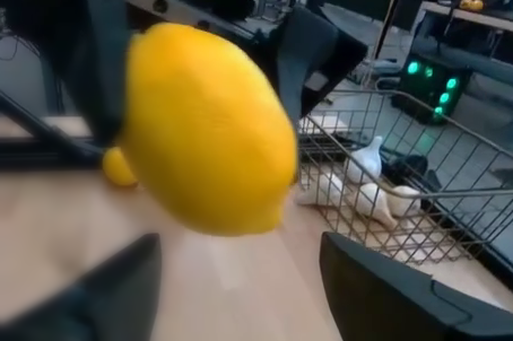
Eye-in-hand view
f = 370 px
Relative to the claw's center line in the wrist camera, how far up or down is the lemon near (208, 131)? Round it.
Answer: 4 cm up.
